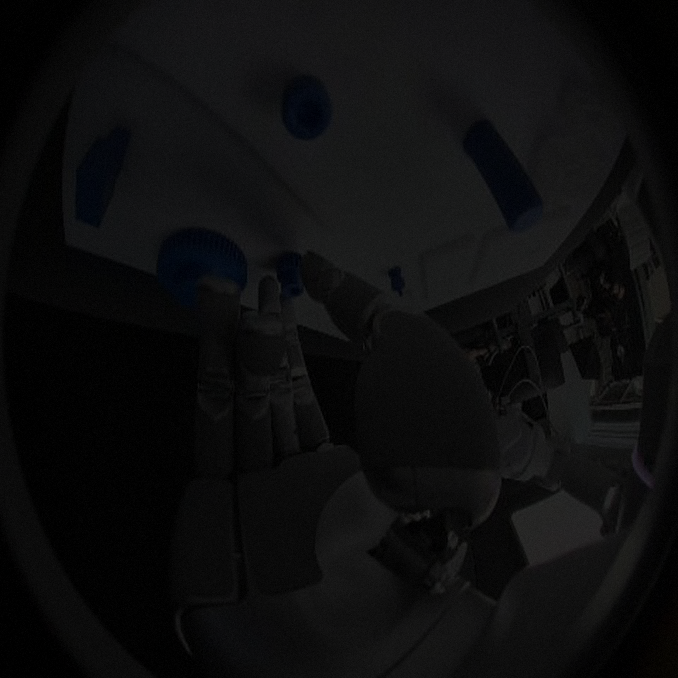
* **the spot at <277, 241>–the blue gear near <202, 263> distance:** 0.05m
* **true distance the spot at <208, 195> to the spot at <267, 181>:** 0.03m
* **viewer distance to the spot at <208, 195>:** 0.07m
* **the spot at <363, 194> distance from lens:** 0.09m
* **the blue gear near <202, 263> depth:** 0.09m
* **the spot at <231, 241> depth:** 0.10m
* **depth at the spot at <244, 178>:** 0.07m
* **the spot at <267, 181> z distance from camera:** 0.08m
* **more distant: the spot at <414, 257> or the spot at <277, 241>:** the spot at <414, 257>
